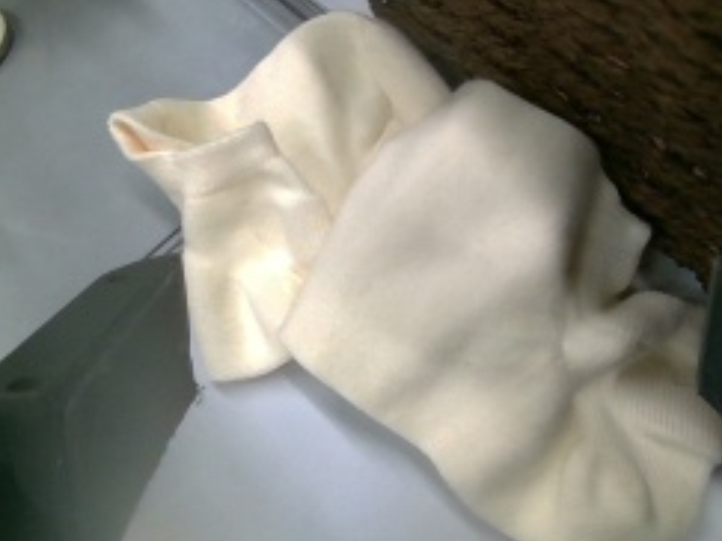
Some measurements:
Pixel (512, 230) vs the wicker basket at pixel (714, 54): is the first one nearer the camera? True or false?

False

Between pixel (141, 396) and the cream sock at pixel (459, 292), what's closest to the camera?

pixel (141, 396)

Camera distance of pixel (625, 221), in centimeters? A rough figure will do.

16

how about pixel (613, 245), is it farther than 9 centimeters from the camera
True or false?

True

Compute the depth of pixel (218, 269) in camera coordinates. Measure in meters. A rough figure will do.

0.18

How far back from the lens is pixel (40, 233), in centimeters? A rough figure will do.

22

